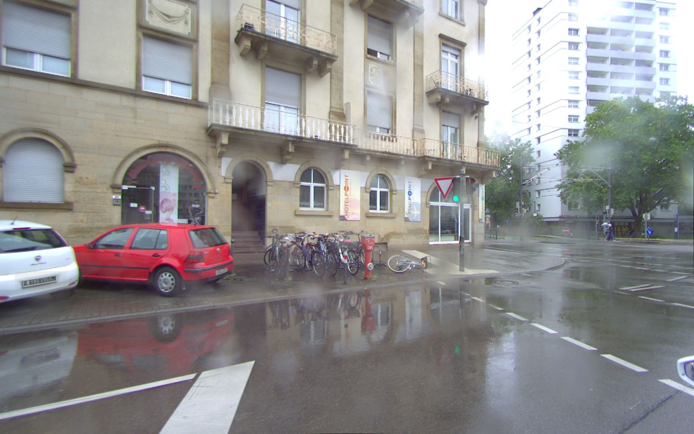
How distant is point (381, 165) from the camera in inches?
687

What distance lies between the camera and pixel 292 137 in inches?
551

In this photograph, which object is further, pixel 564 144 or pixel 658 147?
pixel 564 144

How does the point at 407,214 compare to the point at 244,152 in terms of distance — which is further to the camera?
the point at 407,214

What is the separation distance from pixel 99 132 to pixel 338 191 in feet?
29.5

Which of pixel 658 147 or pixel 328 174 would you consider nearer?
pixel 328 174

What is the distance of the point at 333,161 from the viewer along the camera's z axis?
15.9 meters

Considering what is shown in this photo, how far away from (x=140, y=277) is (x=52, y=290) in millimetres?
1415

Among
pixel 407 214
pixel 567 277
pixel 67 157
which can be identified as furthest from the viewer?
pixel 567 277

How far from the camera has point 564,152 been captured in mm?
67268

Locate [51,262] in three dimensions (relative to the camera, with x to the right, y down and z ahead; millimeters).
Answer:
(-5302, 739, 6332)

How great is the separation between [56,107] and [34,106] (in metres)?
0.53

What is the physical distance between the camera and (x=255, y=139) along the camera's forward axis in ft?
46.1

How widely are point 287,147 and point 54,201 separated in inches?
297

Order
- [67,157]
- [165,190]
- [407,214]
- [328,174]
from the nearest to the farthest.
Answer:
[67,157], [165,190], [328,174], [407,214]

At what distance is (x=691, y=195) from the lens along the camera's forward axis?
4719 cm

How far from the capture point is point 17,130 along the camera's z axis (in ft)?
33.7

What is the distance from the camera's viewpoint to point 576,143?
209 feet

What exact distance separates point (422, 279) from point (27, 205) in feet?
37.8

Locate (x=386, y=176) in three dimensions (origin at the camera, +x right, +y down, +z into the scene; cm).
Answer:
(183, -206, 1771)

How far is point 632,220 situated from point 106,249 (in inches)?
2892

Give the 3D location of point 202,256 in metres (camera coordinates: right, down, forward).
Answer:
(-3.10, 0.75, 7.51)

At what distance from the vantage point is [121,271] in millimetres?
7485
